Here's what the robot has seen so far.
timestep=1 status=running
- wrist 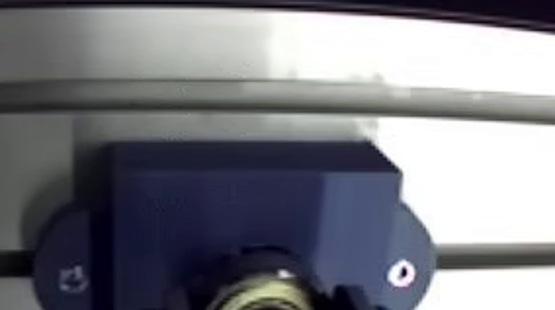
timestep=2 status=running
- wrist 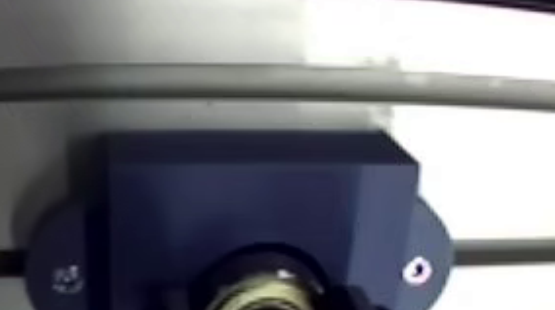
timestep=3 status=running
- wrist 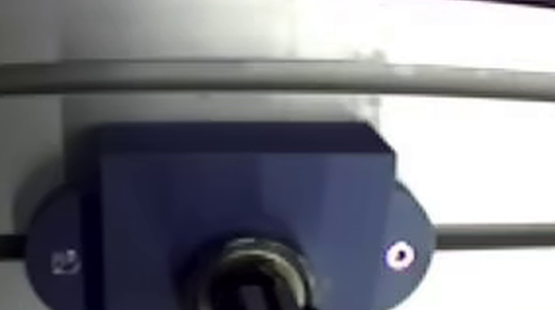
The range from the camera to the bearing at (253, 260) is 7.2 inches.
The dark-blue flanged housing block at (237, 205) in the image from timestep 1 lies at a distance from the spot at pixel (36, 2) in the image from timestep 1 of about 2.9 inches.
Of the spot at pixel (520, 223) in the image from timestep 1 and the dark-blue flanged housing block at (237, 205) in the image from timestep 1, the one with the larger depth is the spot at pixel (520, 223) in the image from timestep 1.
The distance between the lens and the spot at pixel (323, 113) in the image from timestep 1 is 8.3 inches.
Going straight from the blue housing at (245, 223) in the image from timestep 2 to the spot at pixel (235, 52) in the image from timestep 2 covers 1.7 inches.
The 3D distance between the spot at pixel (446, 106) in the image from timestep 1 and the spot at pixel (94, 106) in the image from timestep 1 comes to 4.1 inches.
